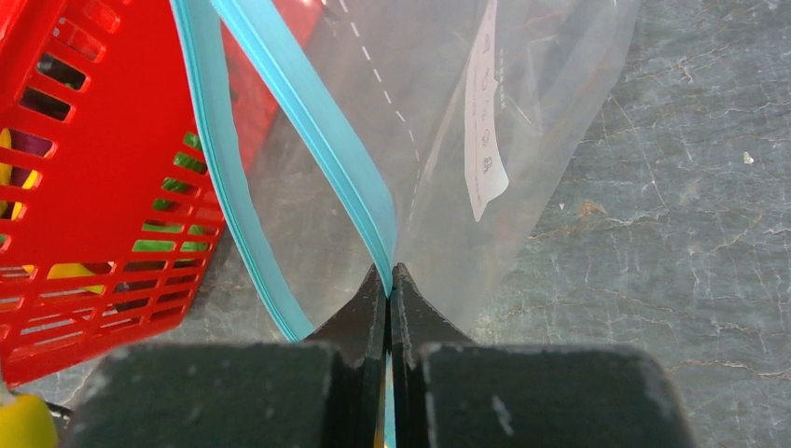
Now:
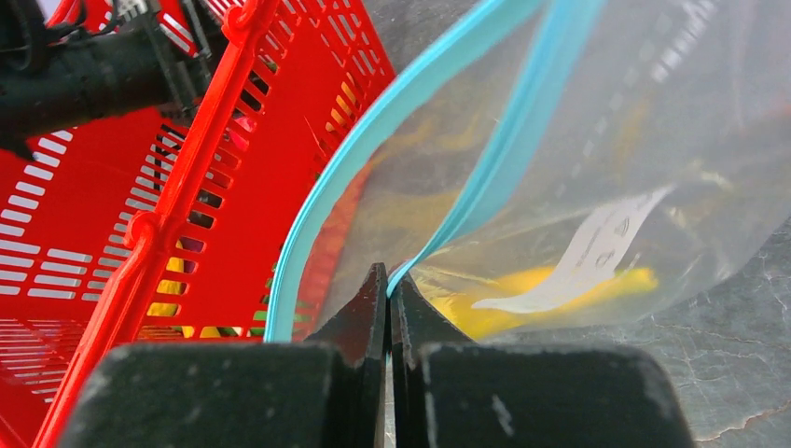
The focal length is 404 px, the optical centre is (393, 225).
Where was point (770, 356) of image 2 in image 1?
[675, 322]
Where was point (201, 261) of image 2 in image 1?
[47, 172]
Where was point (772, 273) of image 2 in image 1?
[694, 248]
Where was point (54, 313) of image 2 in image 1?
out of view
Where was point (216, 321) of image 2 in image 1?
[75, 257]
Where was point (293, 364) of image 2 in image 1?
on the gripper
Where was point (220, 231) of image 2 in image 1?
[82, 128]
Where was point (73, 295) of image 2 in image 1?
out of view
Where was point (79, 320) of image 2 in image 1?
out of view
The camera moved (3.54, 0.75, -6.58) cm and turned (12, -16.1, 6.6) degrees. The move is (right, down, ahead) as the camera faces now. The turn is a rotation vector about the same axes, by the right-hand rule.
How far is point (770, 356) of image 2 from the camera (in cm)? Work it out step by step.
Same point in image 1: (675, 322)
Lens distortion: small
Corrected for the turn = (675, 322) rotated by (-12, 16.1, -6.6) degrees = (952, 411)
Disparity in x = 952 - 770 = 182 px
Pixels from centre = 952 - 393 = 559 px
Depth = (focal length * move right - pixels from centre * move ahead) / disparity = (404 * 3.54 - 559 * (-6.58)) / 182 = (1430.16 - (-3678.22)) / 182 = 5108.38 / 182 = 28.1 cm
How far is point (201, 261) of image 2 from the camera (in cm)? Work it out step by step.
Same point in image 1: (47, 172)
Lens distortion: small
Corrected for the turn = (47, 172) rotated by (-12, 16.1, -6.6) degrees = (210, 287)
Disparity in y = 287 - 261 = 26 px
Pixels from centre = 287 - 225 = 62 px
Depth = (focal length * move down - pixels from centre * move ahead) / disparity = (404 * 0.75 - 62 * (-6.58)) / 26 = (303 - (-407.96)) / 26 = 710.96 / 26 = 27.3 cm
